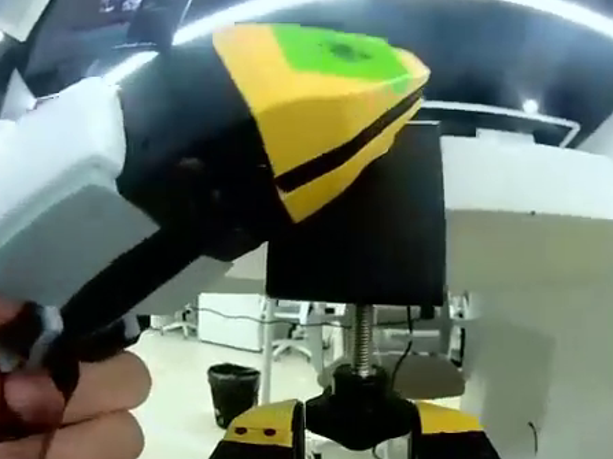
Behind the point at column 320, row 222, at a greater camera distance, sits the point at column 510, row 89, by 7.2 feet.
The point at column 388, row 33 and the point at column 322, row 210 differ in depth, and the closer of them is the point at column 322, row 210.
The 3D distance between the point at column 388, row 33 and the point at column 320, row 222 comes to 9.1 feet.
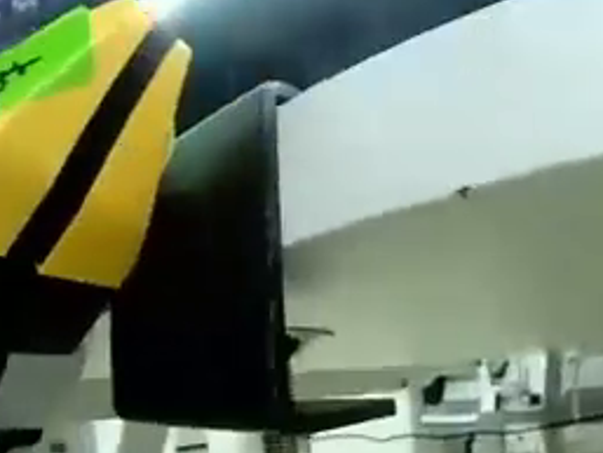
The 3D distance between the point at column 83, row 144 and the point at column 226, row 240 comes to 0.1 feet.
